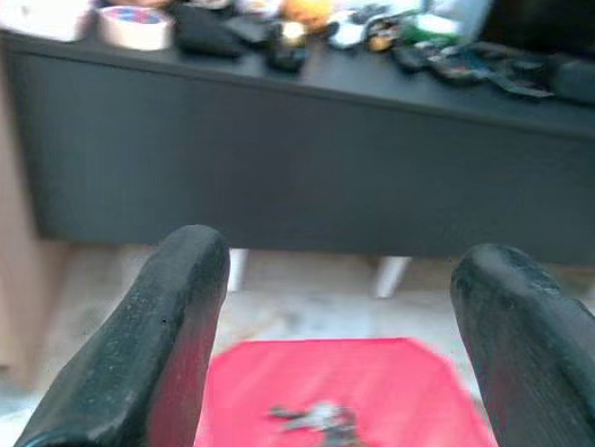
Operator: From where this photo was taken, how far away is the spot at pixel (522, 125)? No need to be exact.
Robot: 87 centimetres
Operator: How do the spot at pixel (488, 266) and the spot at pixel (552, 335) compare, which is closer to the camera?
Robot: the spot at pixel (552, 335)
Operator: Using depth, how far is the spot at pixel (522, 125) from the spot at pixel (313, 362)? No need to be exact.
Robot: 65 centimetres
